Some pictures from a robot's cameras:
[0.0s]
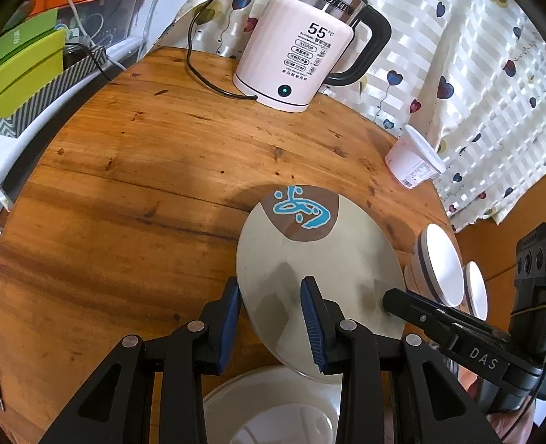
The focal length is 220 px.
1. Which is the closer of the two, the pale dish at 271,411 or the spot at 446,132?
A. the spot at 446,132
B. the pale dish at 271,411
B.
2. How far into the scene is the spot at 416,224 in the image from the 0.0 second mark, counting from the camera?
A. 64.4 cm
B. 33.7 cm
B.
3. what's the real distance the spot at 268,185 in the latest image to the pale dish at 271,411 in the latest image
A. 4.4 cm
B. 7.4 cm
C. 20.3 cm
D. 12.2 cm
C.
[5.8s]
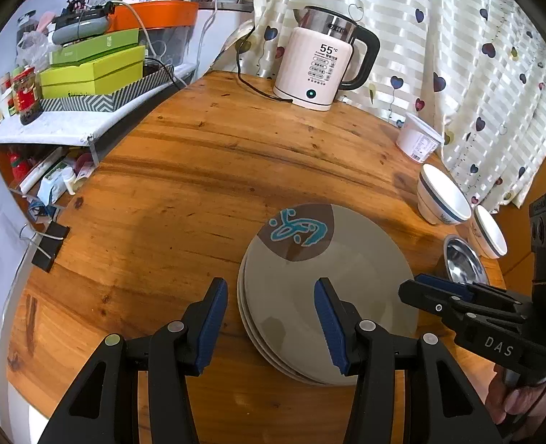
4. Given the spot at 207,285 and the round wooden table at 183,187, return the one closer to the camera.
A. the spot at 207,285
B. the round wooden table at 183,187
A.
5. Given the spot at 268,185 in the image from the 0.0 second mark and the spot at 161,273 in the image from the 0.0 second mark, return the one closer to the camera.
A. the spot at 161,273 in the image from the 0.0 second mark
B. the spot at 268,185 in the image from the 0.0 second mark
A.
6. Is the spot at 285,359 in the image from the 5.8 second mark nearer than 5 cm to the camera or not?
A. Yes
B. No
B.
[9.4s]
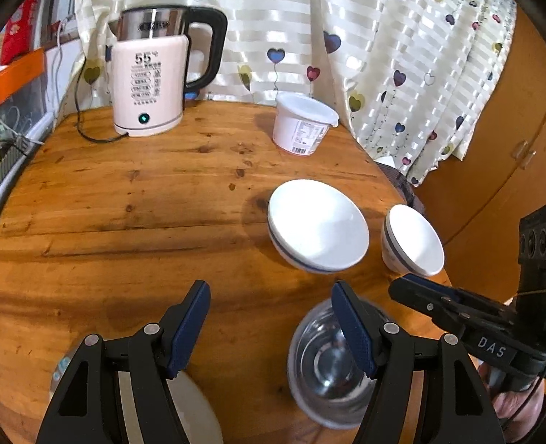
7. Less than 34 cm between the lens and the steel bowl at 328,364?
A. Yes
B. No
A.
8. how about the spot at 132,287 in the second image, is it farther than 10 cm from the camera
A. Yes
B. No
A.
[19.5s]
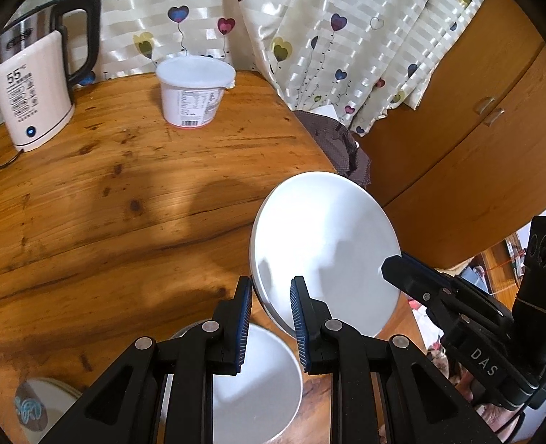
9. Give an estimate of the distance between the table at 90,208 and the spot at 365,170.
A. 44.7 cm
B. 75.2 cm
B.
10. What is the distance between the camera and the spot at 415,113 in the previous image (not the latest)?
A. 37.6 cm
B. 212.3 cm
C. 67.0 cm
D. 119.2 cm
C.
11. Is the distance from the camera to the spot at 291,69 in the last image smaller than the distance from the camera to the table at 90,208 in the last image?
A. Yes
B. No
B.
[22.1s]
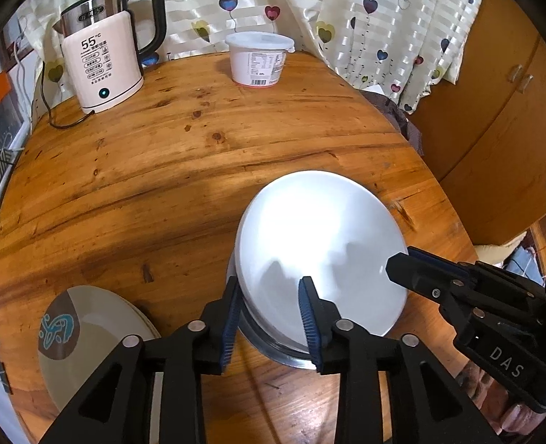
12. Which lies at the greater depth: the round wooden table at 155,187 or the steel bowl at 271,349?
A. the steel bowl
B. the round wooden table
B.
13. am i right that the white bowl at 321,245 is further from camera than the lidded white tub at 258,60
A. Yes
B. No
B.
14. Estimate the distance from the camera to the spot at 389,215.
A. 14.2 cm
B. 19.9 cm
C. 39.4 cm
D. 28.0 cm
A.
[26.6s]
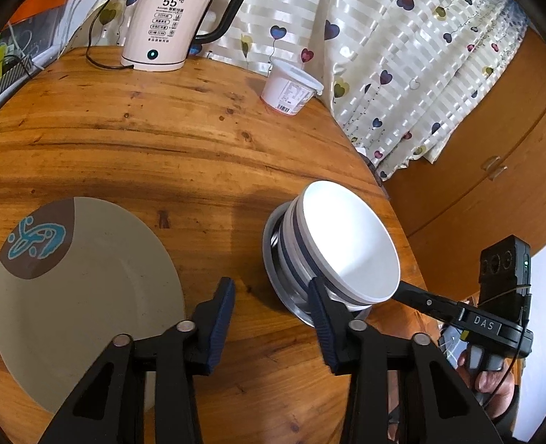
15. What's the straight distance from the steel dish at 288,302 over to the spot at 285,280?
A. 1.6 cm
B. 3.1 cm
A.
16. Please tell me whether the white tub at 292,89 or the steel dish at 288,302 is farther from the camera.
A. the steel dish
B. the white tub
B.
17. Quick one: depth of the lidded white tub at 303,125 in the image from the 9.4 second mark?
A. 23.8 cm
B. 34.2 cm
B.
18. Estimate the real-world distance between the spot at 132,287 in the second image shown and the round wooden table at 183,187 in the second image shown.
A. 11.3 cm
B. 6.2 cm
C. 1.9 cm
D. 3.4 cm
A.
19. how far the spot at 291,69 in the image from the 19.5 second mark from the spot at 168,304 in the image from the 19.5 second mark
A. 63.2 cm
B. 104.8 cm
A.
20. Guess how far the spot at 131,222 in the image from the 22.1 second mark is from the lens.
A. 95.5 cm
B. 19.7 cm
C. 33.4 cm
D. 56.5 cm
B.
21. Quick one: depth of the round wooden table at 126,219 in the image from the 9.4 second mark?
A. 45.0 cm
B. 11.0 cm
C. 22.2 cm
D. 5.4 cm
C.
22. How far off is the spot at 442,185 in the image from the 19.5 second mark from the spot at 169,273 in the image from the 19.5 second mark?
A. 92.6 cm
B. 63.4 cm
A.
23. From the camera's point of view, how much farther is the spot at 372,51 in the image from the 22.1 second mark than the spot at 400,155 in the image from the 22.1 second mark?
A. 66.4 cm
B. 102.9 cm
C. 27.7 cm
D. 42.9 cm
C.
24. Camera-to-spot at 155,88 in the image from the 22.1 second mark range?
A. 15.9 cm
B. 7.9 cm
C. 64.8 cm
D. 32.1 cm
D.
